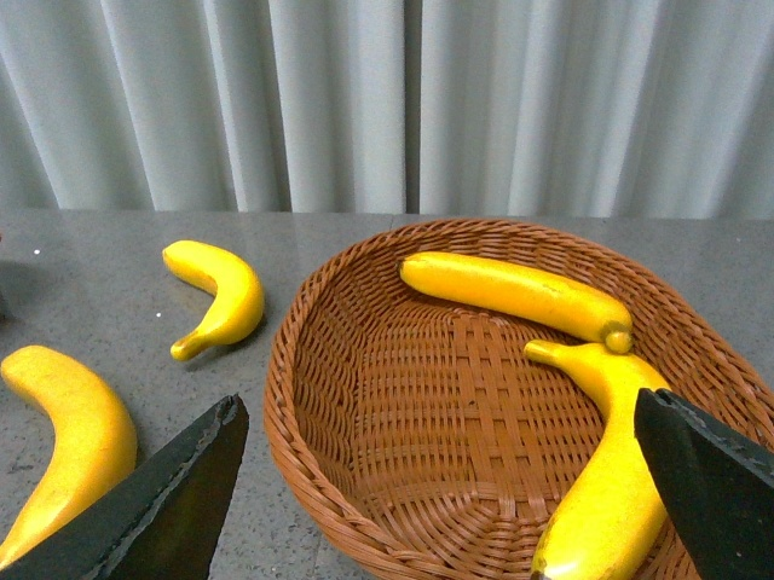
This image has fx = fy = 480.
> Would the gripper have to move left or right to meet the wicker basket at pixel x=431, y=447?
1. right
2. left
1
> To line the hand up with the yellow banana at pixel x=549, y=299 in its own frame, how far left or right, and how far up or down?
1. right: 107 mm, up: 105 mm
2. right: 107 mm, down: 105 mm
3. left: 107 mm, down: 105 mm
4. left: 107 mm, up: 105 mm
2
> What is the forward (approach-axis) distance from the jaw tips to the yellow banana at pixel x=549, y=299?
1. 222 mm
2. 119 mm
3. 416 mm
1
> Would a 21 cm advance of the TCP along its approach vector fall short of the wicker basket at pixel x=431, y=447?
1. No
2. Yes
1
